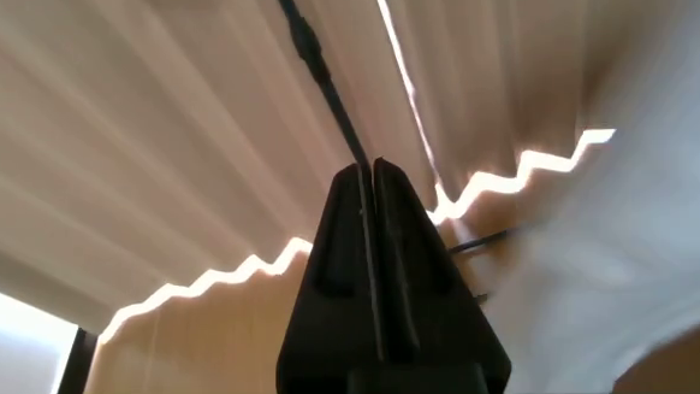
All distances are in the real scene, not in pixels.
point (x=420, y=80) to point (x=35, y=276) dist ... 136.3 cm
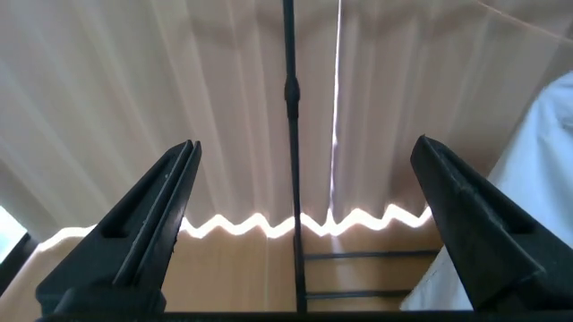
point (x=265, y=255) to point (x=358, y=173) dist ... 54.0 cm
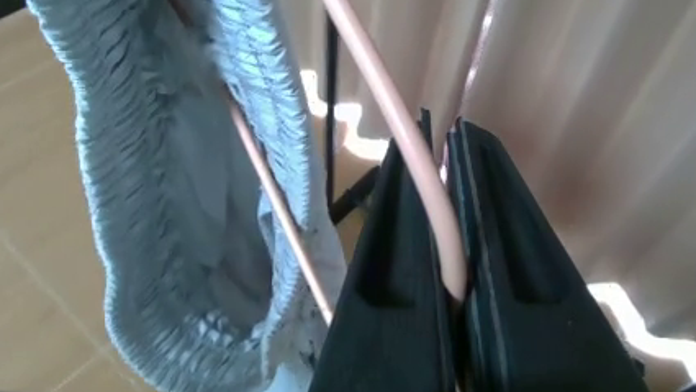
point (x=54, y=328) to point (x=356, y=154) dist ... 79.1 cm
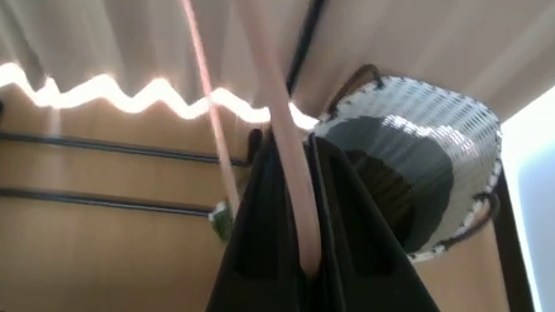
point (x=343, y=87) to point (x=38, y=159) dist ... 85.8 cm
